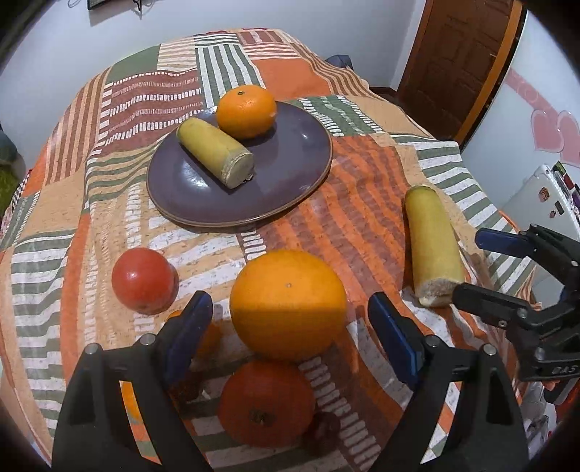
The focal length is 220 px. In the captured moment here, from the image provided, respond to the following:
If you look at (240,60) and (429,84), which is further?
(429,84)

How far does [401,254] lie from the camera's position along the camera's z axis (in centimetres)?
15.6

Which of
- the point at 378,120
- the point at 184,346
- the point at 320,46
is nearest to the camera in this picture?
the point at 184,346

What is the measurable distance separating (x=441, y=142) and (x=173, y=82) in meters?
0.460

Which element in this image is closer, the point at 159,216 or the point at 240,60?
the point at 159,216

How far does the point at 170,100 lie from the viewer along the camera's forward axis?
282 mm

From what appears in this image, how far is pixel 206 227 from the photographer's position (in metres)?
0.162

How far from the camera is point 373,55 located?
4.249ft

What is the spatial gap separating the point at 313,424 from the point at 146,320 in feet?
0.422

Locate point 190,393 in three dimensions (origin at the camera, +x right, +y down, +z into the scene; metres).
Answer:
(-0.062, 0.097, 0.101)

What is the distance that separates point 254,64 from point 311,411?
19.28 inches

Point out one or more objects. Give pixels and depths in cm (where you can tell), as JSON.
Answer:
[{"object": "purple plate", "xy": [297, 171], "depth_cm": 19.9}, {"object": "red round fruit", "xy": [141, 280], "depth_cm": 11.4}, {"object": "big orange", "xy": [288, 305], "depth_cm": 9.9}, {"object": "wooden door", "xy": [464, 55]}]

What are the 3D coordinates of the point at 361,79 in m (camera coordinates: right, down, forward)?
(0.163, -0.358, 0.407)

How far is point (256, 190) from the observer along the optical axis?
19.3cm

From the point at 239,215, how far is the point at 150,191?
9.5 cm

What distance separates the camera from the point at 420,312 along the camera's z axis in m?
0.129

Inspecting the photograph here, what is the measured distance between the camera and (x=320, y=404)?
10.0cm

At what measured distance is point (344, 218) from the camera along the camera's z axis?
175 mm
